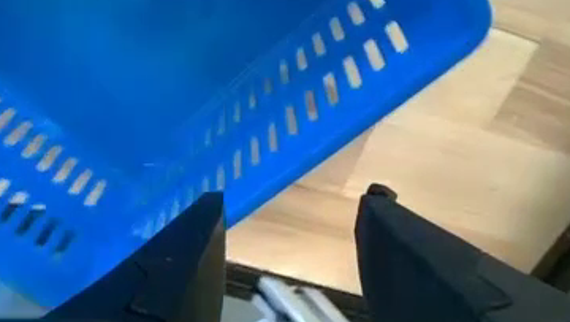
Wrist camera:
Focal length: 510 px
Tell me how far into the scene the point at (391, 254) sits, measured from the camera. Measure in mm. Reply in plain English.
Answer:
The z-distance from the camera to the point at (391, 254) is 87 mm.
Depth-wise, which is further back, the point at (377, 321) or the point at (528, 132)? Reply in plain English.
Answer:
Of the two, the point at (377, 321) and the point at (528, 132), the farther is the point at (528, 132).
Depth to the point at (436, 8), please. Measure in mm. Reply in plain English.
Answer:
The point at (436, 8) is at a depth of 118 mm.
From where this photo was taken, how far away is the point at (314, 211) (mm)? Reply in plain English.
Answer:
The depth of the point at (314, 211) is 207 mm.
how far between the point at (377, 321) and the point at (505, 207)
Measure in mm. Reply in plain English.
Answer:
The Euclidean distance from the point at (377, 321) to the point at (505, 207) measures 126 mm.
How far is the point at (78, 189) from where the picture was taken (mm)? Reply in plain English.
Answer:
The point at (78, 189) appears at a camera distance of 187 mm.
